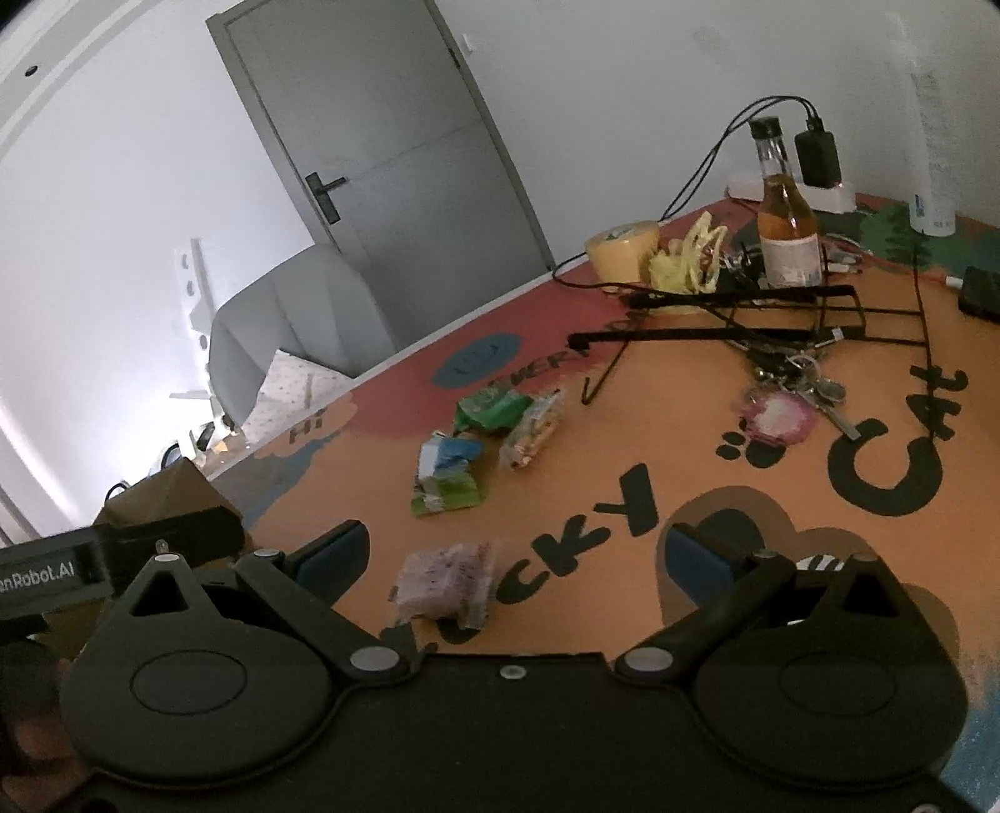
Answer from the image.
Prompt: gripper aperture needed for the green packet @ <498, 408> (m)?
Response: 0.050 meters

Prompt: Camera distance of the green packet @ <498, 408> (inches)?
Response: 12.3 inches

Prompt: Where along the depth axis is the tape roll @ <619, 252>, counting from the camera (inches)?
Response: 16.6 inches

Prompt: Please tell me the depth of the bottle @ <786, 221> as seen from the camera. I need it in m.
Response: 0.291 meters

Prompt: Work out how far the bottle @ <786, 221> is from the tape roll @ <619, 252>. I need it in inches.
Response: 6.7 inches

